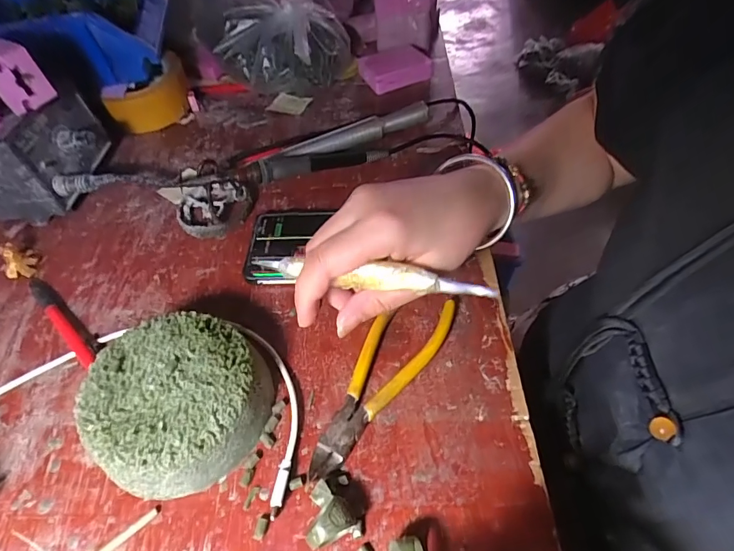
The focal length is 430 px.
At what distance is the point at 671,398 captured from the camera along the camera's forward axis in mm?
201

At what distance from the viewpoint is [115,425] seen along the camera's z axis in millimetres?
244

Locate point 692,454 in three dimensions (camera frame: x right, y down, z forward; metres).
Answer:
(0.143, 0.078, 0.190)

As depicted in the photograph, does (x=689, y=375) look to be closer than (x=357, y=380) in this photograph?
Yes

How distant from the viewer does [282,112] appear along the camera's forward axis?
20.78 inches

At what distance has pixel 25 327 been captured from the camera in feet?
1.121

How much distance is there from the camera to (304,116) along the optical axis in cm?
51.7

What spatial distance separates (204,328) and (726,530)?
28.1cm

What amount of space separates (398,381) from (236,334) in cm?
11.2

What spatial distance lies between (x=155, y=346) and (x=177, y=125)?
32.6 cm

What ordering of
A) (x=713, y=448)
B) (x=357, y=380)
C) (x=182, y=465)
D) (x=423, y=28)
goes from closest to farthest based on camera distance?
(x=713, y=448) → (x=182, y=465) → (x=357, y=380) → (x=423, y=28)

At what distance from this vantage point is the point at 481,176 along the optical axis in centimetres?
30.1

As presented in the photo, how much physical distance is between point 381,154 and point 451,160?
157mm

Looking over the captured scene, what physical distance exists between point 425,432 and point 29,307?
32.9 cm

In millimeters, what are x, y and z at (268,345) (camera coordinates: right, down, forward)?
(-72, 51, 317)

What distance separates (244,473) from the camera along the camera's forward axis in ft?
0.859

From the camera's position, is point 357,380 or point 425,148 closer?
point 357,380

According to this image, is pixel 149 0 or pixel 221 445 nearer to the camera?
pixel 221 445

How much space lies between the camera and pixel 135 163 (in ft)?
1.539

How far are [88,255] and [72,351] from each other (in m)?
0.106

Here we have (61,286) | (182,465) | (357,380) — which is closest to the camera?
(182,465)

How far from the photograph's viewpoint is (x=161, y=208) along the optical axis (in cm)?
41.9

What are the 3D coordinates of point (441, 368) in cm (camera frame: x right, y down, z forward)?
(5.2, 6.5, 30.4)
